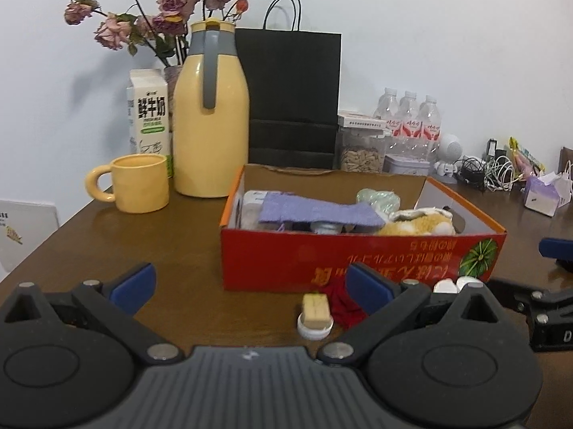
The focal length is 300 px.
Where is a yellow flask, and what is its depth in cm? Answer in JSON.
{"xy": [211, 116], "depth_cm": 47.2}
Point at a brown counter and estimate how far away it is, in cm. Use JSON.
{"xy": [157, 240], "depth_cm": 37.4}
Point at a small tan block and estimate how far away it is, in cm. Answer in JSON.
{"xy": [316, 308], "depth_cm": 23.1}
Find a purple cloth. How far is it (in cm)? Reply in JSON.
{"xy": [317, 214], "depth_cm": 33.2}
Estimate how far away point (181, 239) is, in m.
0.382
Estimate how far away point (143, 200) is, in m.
0.444
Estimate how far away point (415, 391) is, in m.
0.041
